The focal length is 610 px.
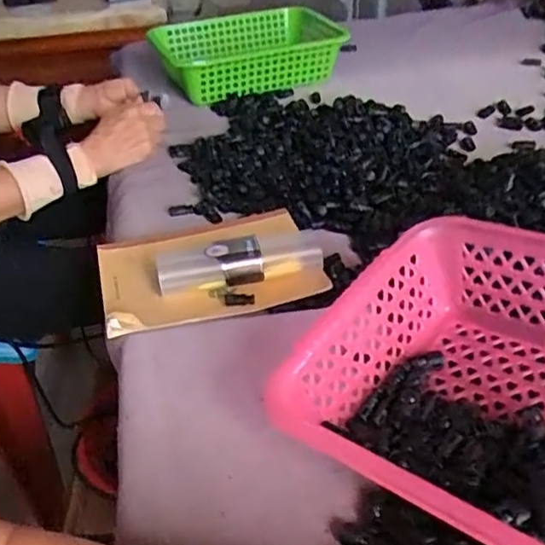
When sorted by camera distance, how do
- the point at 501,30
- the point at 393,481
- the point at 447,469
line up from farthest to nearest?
the point at 501,30 → the point at 447,469 → the point at 393,481

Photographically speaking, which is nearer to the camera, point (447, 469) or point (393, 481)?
point (393, 481)

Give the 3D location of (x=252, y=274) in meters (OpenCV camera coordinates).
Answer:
(-0.019, 0.001, 0.568)

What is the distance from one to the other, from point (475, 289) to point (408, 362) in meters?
0.078

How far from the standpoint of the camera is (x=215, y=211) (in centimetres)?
70.2

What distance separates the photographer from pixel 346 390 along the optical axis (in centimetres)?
43.3

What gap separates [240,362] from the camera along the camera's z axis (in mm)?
474

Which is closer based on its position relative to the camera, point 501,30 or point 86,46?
point 501,30

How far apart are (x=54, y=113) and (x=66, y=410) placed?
444mm

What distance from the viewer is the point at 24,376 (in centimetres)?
81.3

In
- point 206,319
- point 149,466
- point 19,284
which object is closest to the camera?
point 149,466

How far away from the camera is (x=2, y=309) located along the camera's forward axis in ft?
2.545

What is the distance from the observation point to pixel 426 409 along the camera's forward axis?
420mm

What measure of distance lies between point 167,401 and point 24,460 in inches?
20.05

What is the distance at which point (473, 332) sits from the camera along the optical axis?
478 mm

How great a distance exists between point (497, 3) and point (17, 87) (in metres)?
0.942

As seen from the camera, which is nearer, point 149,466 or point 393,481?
point 393,481

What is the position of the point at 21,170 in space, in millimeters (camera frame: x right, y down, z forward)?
(-302, -123, 719)

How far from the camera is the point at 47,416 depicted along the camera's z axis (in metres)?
0.842

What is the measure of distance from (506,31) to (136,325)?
0.941 metres

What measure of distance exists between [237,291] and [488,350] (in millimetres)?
225

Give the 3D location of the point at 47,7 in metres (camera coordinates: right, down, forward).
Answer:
(-0.566, -0.667, 1.500)

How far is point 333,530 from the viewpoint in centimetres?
38.4
